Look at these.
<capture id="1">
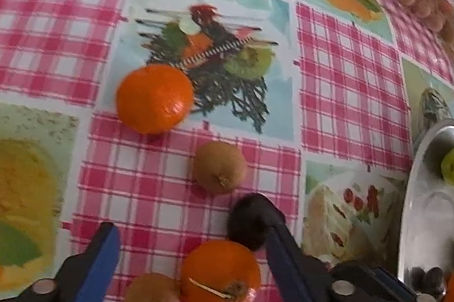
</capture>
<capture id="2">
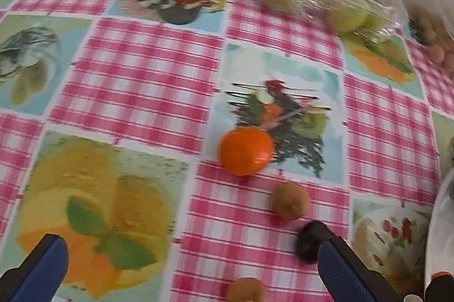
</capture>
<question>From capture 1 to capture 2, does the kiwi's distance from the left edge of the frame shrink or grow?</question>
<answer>Grow.</answer>
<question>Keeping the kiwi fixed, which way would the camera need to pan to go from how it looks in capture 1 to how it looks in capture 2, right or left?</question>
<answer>Left.</answer>
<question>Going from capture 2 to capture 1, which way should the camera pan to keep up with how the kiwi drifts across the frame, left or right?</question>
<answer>Left.</answer>
